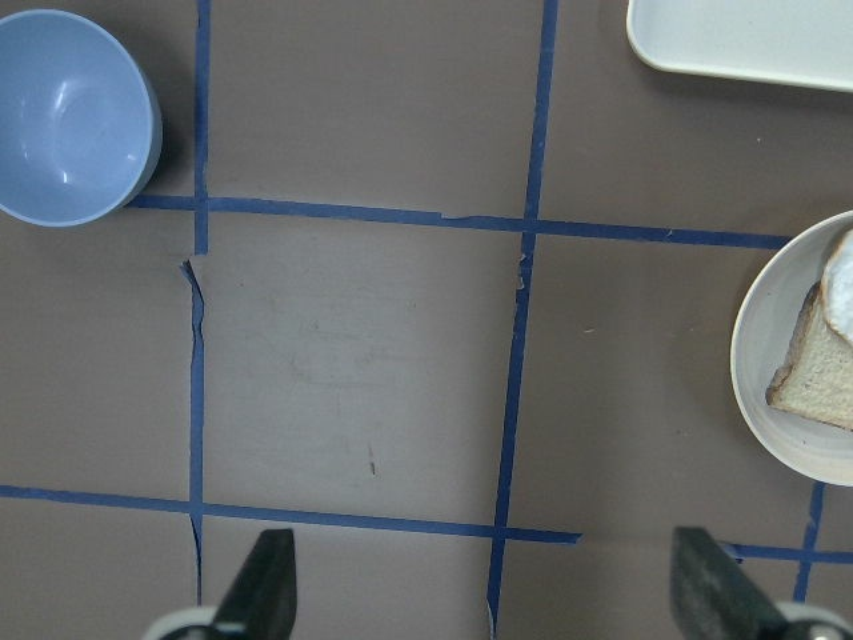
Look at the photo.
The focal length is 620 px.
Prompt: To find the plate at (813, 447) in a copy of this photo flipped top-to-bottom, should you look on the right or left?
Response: Right

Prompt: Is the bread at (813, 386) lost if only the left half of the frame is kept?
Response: Yes

